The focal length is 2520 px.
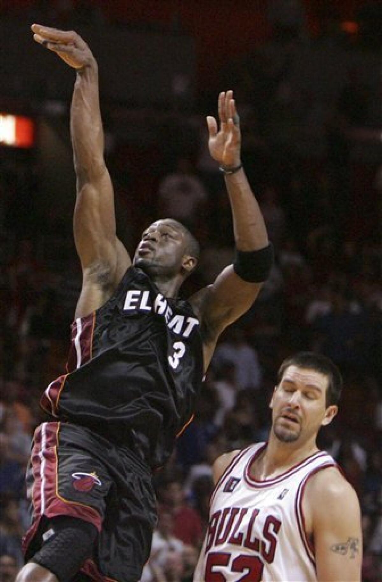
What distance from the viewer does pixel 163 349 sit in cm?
1037

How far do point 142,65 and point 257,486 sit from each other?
2161 cm

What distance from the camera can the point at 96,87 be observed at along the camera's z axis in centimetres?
1102

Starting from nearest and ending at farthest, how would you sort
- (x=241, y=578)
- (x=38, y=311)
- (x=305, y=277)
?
(x=241, y=578)
(x=38, y=311)
(x=305, y=277)

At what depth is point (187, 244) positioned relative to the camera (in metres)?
11.1

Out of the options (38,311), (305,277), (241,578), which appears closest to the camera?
(241,578)

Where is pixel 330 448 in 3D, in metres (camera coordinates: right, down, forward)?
(1.20, 1.35, 21.61)

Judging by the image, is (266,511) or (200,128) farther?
(200,128)

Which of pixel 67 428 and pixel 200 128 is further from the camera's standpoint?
pixel 200 128

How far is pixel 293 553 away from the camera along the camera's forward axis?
29.9ft

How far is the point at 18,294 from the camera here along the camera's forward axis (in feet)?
75.7

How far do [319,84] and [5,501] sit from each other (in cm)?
1646

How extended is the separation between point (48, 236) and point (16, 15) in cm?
417

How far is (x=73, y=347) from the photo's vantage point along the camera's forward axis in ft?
33.8

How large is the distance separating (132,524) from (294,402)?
83 centimetres

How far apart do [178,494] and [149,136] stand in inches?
456

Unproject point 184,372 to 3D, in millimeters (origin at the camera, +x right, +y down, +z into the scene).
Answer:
(-26, 337, 10437)

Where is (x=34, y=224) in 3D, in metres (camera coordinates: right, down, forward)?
(-1.63, -0.69, 26.22)

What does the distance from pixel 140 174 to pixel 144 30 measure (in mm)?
2148

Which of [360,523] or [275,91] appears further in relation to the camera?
[275,91]

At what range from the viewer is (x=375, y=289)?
26641 millimetres

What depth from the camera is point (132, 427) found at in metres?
9.95

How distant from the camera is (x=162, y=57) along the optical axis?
31.0 m
